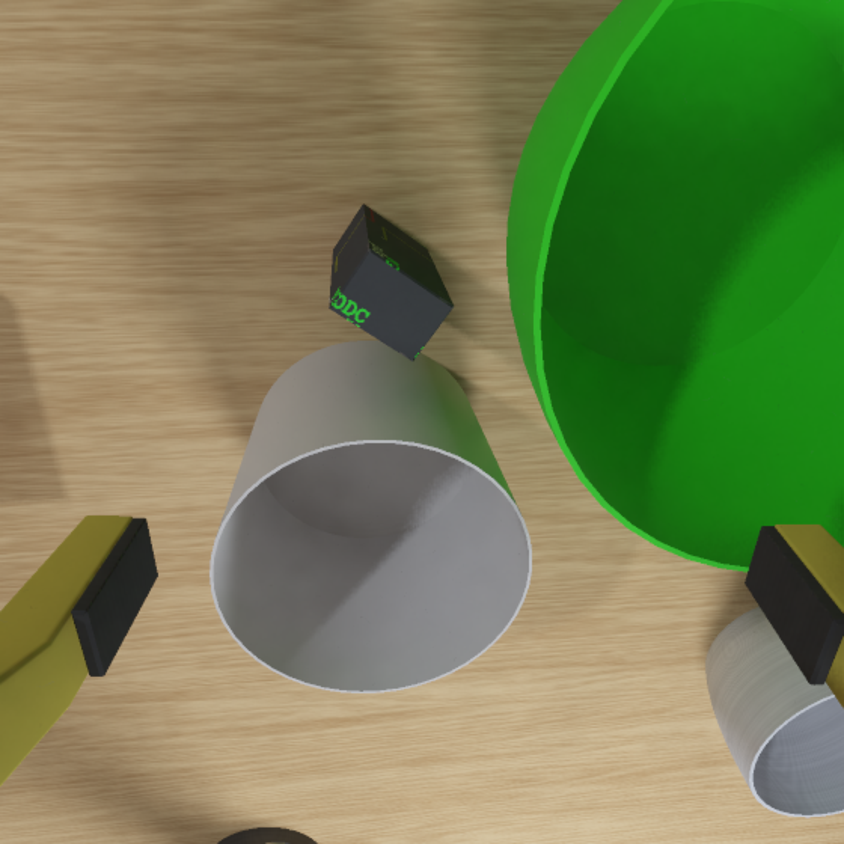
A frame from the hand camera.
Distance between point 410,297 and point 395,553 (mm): 177
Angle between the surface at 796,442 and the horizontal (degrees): 79
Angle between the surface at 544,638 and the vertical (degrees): 90
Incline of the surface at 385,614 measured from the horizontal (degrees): 88
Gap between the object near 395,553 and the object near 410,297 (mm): 23
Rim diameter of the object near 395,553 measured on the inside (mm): 122
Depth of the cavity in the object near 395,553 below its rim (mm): 104
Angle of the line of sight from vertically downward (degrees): 28
